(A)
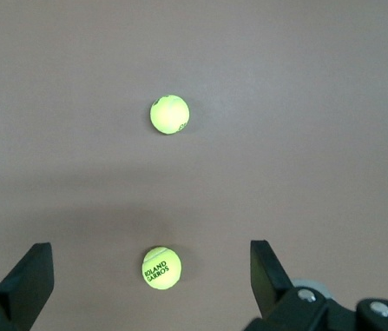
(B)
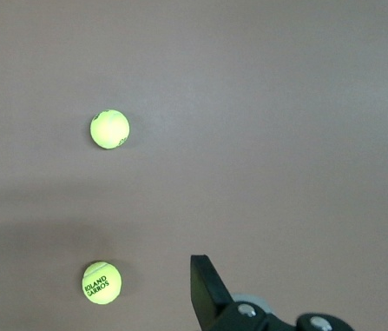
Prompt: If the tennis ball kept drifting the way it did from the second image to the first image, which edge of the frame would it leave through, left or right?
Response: right

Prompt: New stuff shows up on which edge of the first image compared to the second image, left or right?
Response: left

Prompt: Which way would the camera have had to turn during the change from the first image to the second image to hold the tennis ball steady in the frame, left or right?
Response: left

